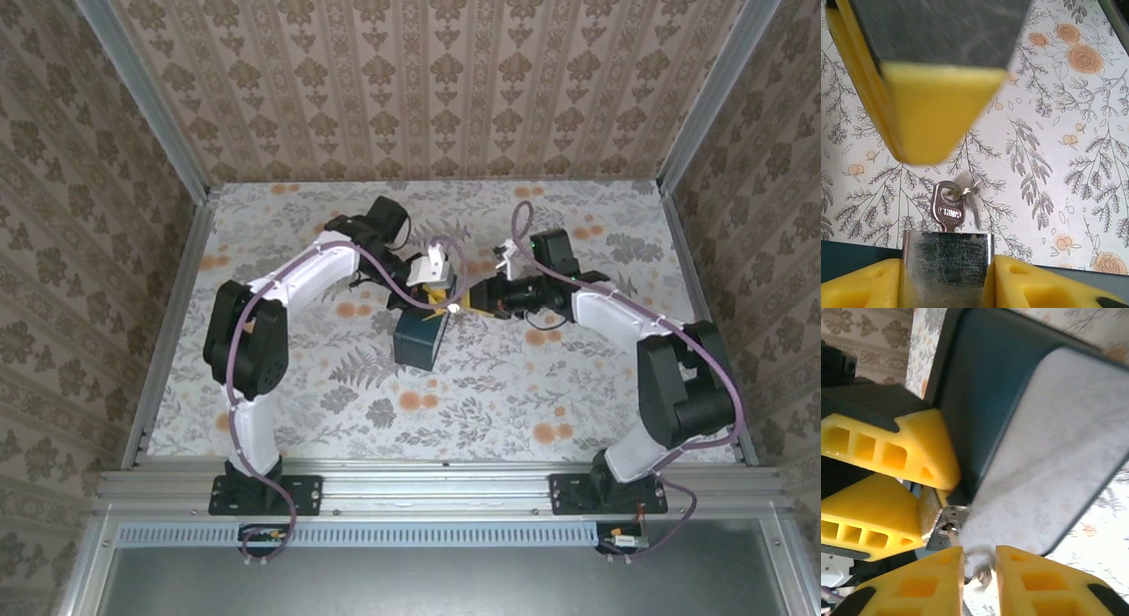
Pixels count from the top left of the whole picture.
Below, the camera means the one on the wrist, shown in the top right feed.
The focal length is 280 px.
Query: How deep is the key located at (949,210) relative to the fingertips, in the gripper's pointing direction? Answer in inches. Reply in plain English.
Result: 0.5 inches in the pointing direction.
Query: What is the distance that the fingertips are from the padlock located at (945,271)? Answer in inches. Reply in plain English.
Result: I estimate 0.4 inches.
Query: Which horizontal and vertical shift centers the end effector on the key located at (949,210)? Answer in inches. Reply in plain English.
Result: I'd say 0.0 inches right and 0.6 inches up.
